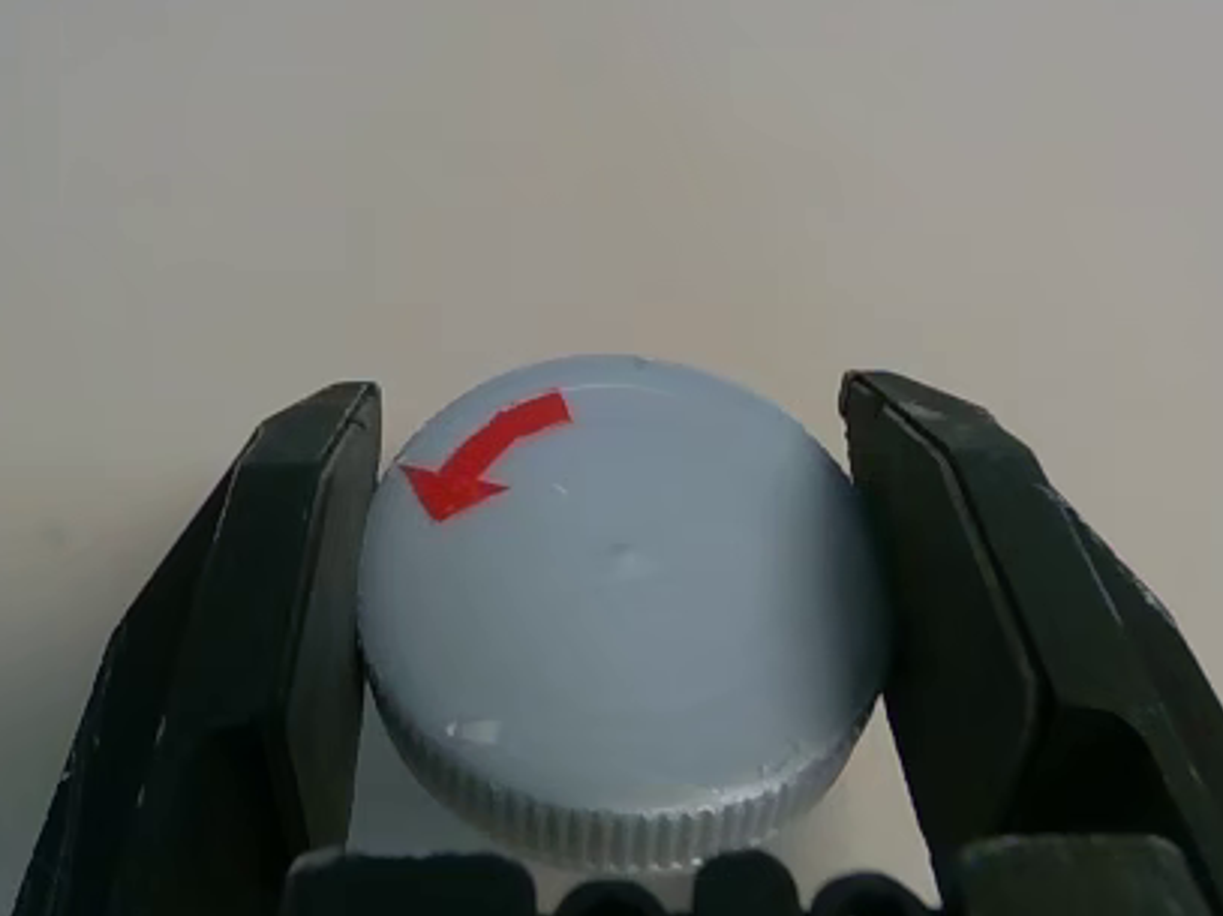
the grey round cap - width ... 0.047 m
